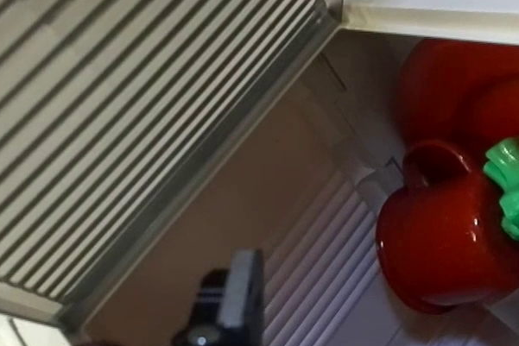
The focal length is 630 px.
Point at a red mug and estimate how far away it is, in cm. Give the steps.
Position in the image: (453, 264)
Edges: (404, 179), (486, 298)
Span in the image = √((486 - 404)² + (298 - 179)²) = 145 px
Actual span ≈ 9.4 cm
Distance = focal length · actual span / span in the image = 630 · 9.4 / 145 = 40.8 cm
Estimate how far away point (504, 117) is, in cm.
34.1
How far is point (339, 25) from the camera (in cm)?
32.3
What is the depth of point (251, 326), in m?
0.12
